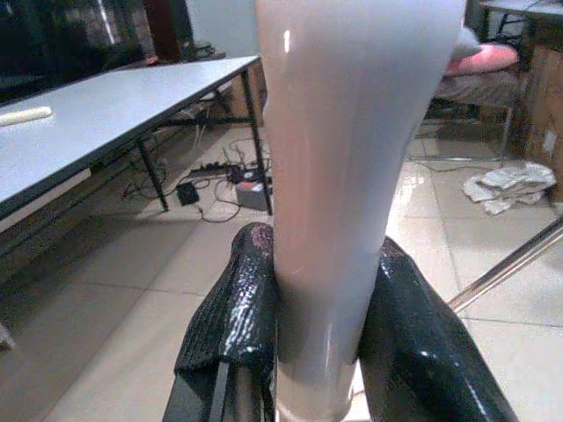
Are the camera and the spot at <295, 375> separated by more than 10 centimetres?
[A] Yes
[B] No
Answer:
[B] No
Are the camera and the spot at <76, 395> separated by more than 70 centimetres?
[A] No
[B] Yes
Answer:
[B] Yes
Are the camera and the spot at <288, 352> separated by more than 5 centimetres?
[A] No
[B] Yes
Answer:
[B] Yes
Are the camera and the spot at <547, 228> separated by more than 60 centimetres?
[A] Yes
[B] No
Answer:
[B] No
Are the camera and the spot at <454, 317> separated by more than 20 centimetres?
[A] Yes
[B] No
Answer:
[B] No
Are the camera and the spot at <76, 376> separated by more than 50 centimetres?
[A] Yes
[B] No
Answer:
[A] Yes
